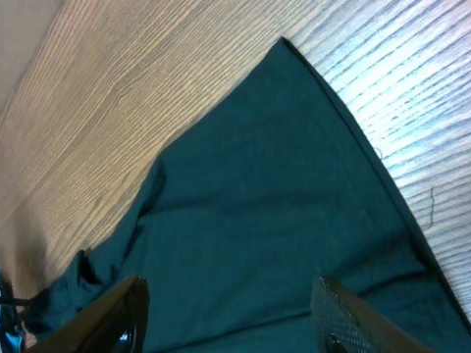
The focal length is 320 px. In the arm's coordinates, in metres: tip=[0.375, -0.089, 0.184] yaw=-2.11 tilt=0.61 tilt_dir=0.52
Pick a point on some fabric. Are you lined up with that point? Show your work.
Fabric: at (269, 210)
Going straight down, the gripper lands at: (352, 189)
Gap right in the image ≈ -0.074 m
Gap up in the image ≈ -0.029 m
Image right, in the arm's axes = (cos(yaw), sin(yaw)) = (cos(-2.11), sin(-2.11)) = (-0.513, -0.858)
Image up, in the arm's axes = (-sin(yaw), cos(yaw)) = (0.858, -0.513)
Move = gap right × image right + gap up × image up = -0.074 × (-0.513, -0.858) + (-0.029) × (0.858, -0.513) = (0.013, 0.078) m
Goal = tip + move = (0.375, -0.089) + (0.013, 0.078) = (0.388, -0.011) m
Length of the move = √(0.013² + 0.078²) = 0.079 m
Lined up (within 0.02 m)? 0.079 ≥ 0.02, so no
